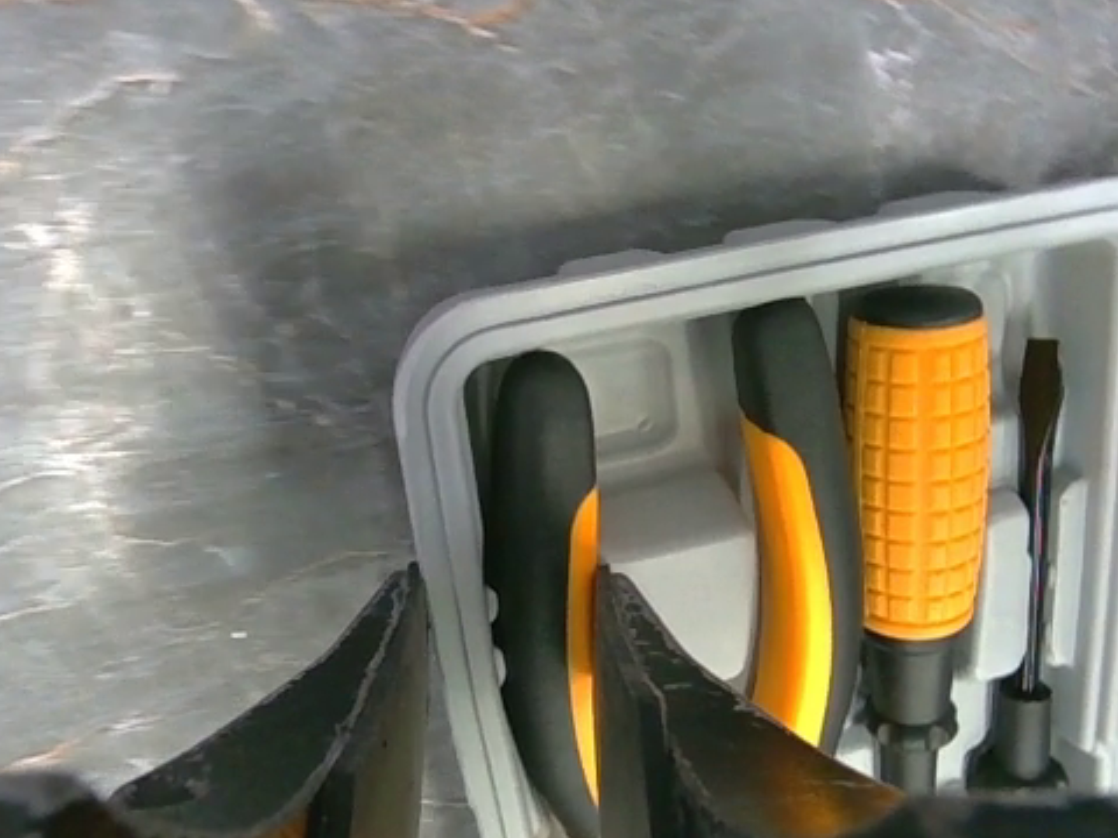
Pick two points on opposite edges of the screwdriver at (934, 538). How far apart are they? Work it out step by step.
Actual size: about 2.0 cm
Endpoints: (862, 538), (984, 538)
Size in pixels = 984 - 862 = 122 px
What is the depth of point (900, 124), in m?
0.158
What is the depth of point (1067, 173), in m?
0.168
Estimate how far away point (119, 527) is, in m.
0.151
